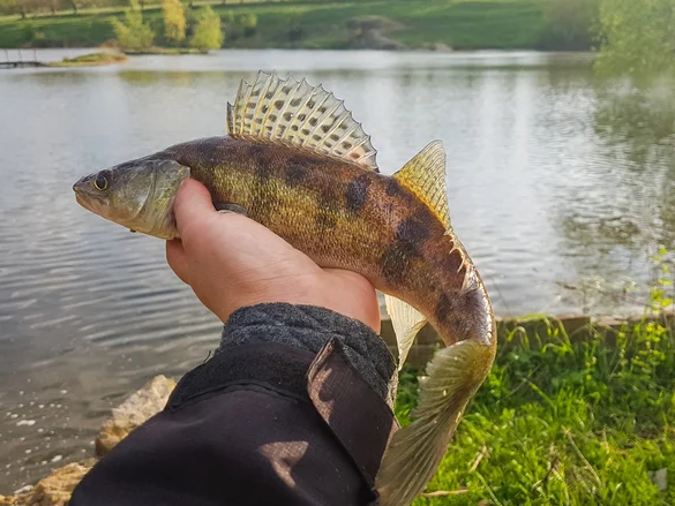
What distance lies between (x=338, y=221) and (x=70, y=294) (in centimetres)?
912

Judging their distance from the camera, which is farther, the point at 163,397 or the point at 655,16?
the point at 655,16

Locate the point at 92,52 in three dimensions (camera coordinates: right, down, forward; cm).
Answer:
(-2531, -2077, 6957)

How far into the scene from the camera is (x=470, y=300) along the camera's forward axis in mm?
2320

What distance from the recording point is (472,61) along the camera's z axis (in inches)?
2637

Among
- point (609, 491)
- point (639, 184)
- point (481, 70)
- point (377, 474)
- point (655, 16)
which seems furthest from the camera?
point (481, 70)

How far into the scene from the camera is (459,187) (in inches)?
684

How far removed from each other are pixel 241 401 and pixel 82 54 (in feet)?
248

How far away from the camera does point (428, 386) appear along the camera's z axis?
1.90 m

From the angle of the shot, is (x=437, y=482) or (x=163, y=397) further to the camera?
(x=163, y=397)

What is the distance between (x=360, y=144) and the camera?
277cm

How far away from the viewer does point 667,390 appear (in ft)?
17.8

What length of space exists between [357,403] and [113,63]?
240ft

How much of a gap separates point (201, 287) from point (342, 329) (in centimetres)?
86

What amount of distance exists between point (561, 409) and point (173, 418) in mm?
4262

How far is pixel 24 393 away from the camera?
320 inches

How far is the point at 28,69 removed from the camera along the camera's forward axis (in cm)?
6053

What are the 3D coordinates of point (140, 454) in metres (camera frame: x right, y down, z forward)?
(-0.41, 0.42, 1.41)

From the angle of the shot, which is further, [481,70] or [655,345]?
[481,70]

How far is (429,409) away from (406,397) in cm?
387

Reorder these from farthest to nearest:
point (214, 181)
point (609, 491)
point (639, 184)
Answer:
point (639, 184)
point (609, 491)
point (214, 181)

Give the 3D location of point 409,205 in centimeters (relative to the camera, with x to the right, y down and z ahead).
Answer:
(27, -18, 256)

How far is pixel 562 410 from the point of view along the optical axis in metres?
5.14
